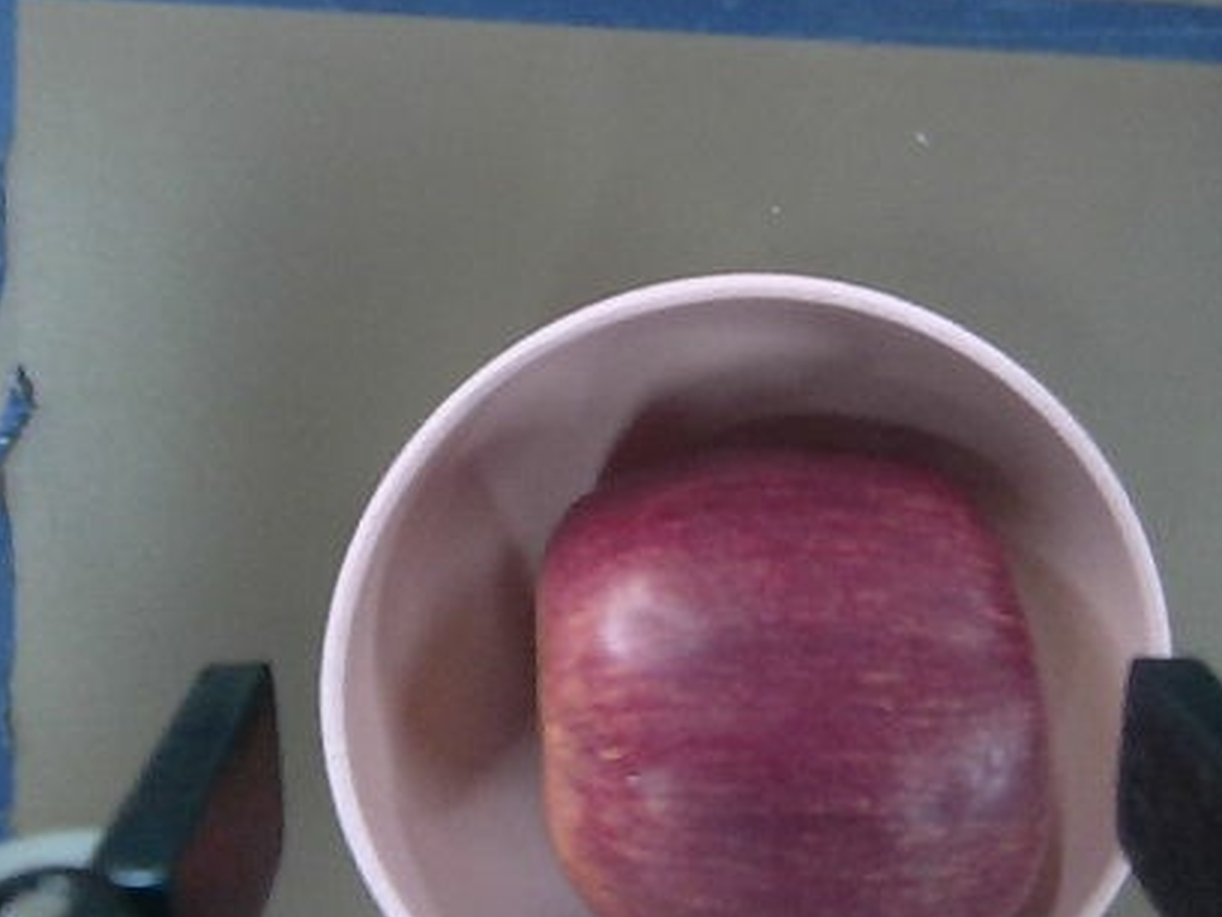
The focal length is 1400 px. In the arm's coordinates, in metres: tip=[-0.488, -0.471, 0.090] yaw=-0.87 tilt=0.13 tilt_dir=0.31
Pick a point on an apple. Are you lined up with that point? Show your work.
Apple: pixel (792, 714)
Spot straight below the gripper: (676, 647)
Gap right in the image ≈ 0.015 m
Gap up in the image ≈ -0.009 m
Image right, in the arm's axes = (cos(yaw), sin(yaw)) = (cos(-0.87), sin(-0.87)) = (0.645, -0.764)
Image up, in the arm's axes = (-sin(yaw), cos(yaw)) = (0.764, 0.645)
Move = gap right × image right + gap up × image up = 0.015 × (0.645, -0.764) + (-0.009) × (0.764, 0.645) = (0.003, -0.017) m
Goal = tip + move = (-0.488, -0.471) + (0.003, -0.017) = (-0.485, -0.488) m
Length of the move = √(0.003² + (-0.017)²) = 0.017 m
Lined up (within 0.02 m)? 0.017 < 0.02, so yes
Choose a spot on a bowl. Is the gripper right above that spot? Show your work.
Bowl: pixel (660, 370)
Spot straight below the gripper: (676, 647)
Gap right in the image ≈ 0.001 m
Gap up in the image ≈ 0.033 m
Image right, in the arm's axes = (cos(yaw), sin(yaw)) = (cos(-0.87), sin(-0.87)) = (0.645, -0.764)
Image up, in the arm's axes = (-sin(yaw), cos(yaw)) = (0.764, 0.645)
Move = gap right × image right + gap up × image up = 0.001 × (0.645, -0.764) + 0.033 × (0.764, 0.645) = (0.026, 0.021) m
Goal = tip + move = (-0.488, -0.471) + (0.026, 0.021) = (-0.462, -0.450) m
Length of the move = √(0.026² + 0.021²) = 0.033 m
Lined up (within 0.02 m)? 0.033 ≥ 0.02, so no
